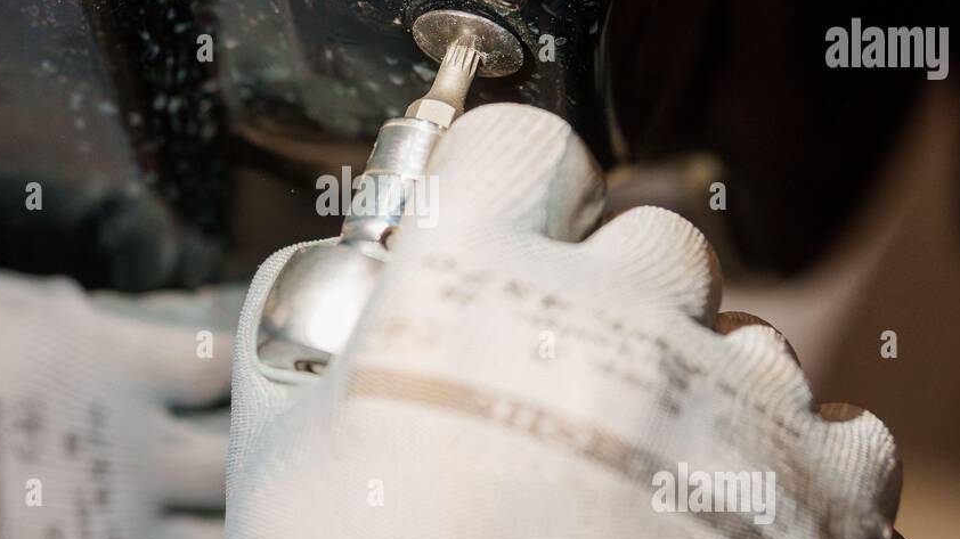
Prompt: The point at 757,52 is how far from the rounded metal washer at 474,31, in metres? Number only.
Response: 0.089

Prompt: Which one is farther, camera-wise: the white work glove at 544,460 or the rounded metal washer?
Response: rounded metal washer

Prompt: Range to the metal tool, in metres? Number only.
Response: 0.176

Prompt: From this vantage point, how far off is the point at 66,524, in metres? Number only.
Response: 0.219

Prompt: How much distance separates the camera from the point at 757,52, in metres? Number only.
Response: 0.237

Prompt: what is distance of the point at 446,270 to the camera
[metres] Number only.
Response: 0.163

